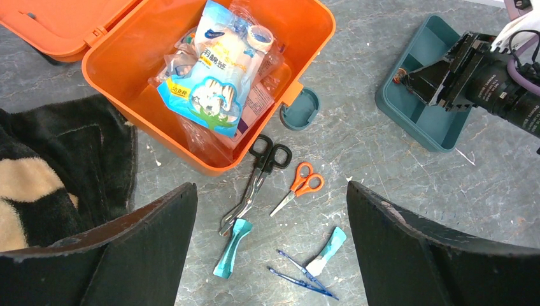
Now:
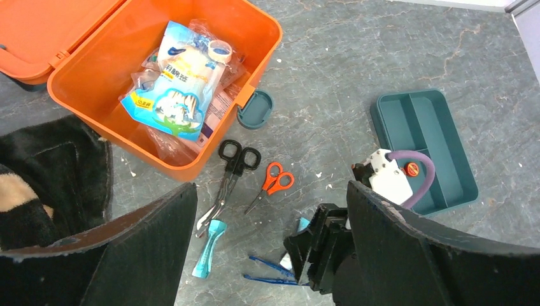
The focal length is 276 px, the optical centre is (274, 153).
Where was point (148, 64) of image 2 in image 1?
[182, 45]
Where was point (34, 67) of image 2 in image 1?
[67, 43]
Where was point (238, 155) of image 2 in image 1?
[268, 152]
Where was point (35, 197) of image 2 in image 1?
[62, 186]
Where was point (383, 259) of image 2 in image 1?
on the gripper
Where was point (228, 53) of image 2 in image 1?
[269, 42]
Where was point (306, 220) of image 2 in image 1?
[333, 226]
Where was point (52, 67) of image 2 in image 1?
[87, 45]
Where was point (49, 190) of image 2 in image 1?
[71, 175]
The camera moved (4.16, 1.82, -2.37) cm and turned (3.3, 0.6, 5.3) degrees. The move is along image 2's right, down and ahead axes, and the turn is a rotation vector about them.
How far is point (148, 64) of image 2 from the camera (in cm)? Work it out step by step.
Same point in image 1: (182, 45)
Lens distortion: small
With the camera's turn undone = (182, 45) rotated by (-3.3, -0.6, -5.3) degrees = (172, 71)
Parallax in x = 172 - 148 = 24 px
Pixels from centre = 172 - 274 = -102 px
Depth = (focal length · move right - pixels from centre · move ahead) / parallax = (276 · 4.16 - (-102) · (-2.37)) / 24 = (1148.16 - 241.74) / 24 = 906.42 / 24 = 37.8 cm
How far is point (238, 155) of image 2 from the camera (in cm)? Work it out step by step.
Same point in image 1: (268, 152)
Lens distortion: small
With the camera's turn undone = (268, 152) rotated by (-3.3, -0.6, -5.3) degrees = (266, 169)
Parallax in x = 266 - 238 = 28 px
Pixels from centre = 266 - 274 = -8 px
Depth = (focal length · move right - pixels from centre · move ahead) / parallax = (276 · 4.16 - (-8) · (-2.37)) / 28 = (1148.16 - 18.96) / 28 = 1129.2 / 28 = 40.3 cm
